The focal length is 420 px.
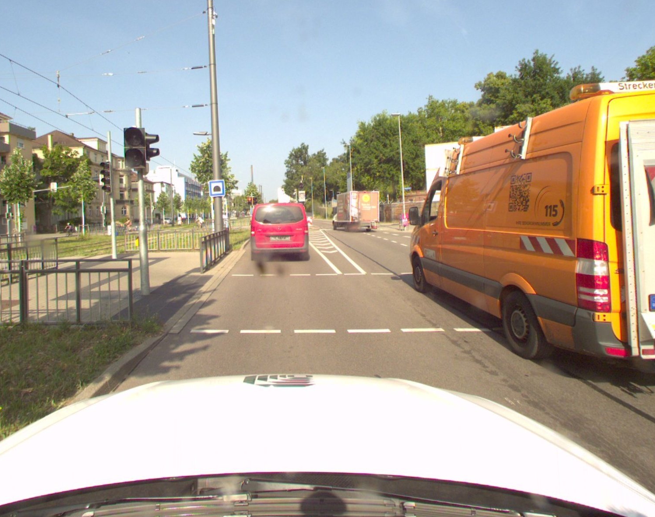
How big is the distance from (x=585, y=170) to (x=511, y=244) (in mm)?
1274

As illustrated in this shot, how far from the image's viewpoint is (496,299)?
538 cm

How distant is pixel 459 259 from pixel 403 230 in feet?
86.1

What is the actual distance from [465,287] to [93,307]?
18.9 ft

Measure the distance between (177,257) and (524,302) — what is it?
40.7 feet

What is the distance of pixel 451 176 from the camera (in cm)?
672

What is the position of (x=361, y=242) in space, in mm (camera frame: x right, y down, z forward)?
(1515, -805, 20947)

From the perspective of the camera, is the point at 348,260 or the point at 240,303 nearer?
the point at 240,303

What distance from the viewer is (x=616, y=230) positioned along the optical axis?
11.9 ft

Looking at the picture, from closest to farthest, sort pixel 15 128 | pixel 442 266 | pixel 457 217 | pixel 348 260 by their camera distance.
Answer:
pixel 457 217, pixel 442 266, pixel 348 260, pixel 15 128

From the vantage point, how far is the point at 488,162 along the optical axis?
552 cm

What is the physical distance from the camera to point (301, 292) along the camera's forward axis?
8270 mm

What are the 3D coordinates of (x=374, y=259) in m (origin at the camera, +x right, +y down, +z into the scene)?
(1.37, 0.00, 13.74)

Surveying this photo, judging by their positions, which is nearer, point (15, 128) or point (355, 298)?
point (355, 298)

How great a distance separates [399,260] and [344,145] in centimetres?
5702

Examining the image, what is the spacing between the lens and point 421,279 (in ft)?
27.5

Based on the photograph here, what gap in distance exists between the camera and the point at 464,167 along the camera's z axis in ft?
20.3

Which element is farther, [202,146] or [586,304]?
[202,146]

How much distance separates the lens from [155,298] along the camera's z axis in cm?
743

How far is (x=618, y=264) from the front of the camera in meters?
3.64

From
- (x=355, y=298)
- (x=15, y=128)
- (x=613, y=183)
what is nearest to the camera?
(x=613, y=183)

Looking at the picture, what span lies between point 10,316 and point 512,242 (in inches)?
258

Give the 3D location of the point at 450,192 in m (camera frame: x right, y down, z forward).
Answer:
(1.84, -1.02, 6.74)
